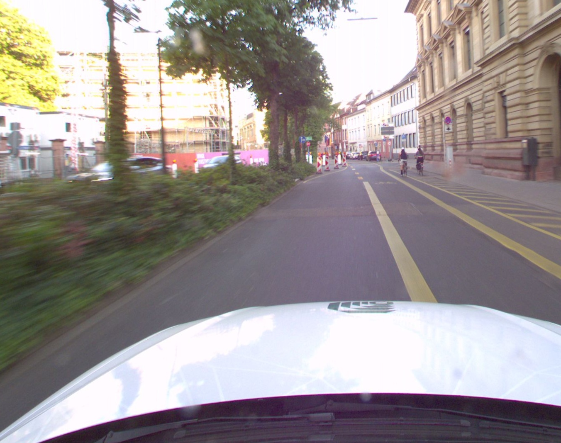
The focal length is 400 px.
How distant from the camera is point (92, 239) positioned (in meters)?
5.08

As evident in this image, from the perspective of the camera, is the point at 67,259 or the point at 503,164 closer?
the point at 67,259

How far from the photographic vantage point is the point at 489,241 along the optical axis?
6210 millimetres

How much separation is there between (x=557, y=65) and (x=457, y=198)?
715 cm

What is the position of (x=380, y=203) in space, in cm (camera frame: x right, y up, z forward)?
(286, 49, 1110)

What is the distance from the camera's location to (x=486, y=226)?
7291 millimetres

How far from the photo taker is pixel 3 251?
4169 mm

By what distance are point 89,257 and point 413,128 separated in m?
54.0

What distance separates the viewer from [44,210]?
194 inches

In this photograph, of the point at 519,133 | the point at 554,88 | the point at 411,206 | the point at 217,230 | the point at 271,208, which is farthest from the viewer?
the point at 519,133

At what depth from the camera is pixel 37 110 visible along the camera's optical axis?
32398mm

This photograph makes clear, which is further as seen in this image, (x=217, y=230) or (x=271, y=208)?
(x=271, y=208)

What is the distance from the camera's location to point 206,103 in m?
66.5

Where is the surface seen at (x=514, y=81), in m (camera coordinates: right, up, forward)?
(9.82, 5.68, 14.74)

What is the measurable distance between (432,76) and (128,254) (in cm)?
3461

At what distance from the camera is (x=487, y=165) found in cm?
1848

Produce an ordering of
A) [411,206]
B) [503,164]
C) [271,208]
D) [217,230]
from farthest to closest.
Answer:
[503,164], [271,208], [411,206], [217,230]

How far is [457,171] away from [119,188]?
2041 cm

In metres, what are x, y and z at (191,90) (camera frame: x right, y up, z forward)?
(-13.77, 20.76, 65.12)

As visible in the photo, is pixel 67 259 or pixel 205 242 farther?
pixel 205 242

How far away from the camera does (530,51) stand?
13552mm

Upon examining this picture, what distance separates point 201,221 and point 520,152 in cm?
1324

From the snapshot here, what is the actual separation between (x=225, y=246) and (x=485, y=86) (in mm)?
17094
